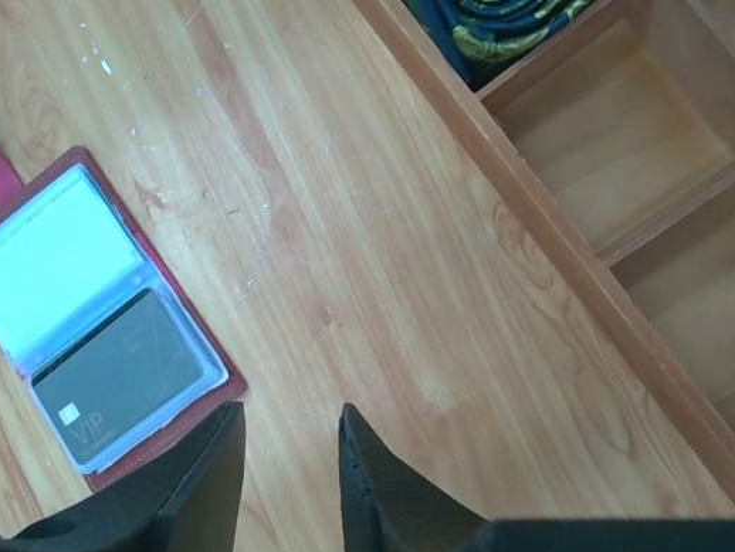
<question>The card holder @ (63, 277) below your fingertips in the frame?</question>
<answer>no</answer>
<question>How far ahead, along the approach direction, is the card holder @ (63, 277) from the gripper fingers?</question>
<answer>0.148 m</answer>
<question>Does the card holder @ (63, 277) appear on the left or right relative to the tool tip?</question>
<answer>left</answer>
